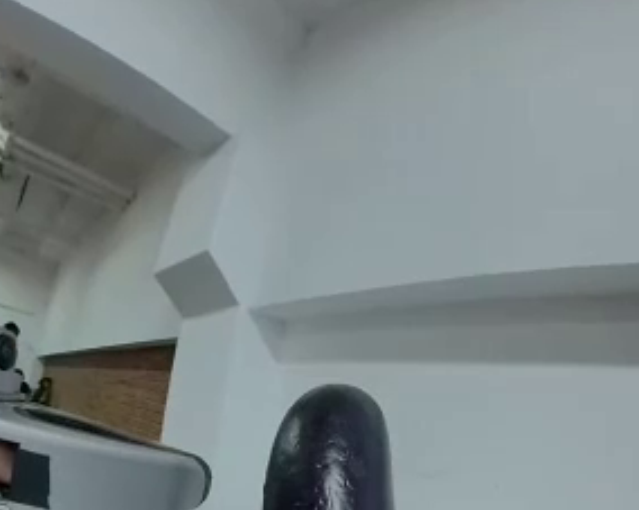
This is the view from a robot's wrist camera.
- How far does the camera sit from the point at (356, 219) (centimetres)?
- Looks like 101.1 centimetres.
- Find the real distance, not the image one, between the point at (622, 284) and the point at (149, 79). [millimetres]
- It comes to 1548 millimetres.
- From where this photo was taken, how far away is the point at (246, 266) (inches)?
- 46.8 inches or so.
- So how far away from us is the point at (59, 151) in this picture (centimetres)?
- Its depth is about 309.2 centimetres.
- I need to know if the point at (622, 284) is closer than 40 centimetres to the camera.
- No.
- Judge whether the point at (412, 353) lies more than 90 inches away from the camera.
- No.
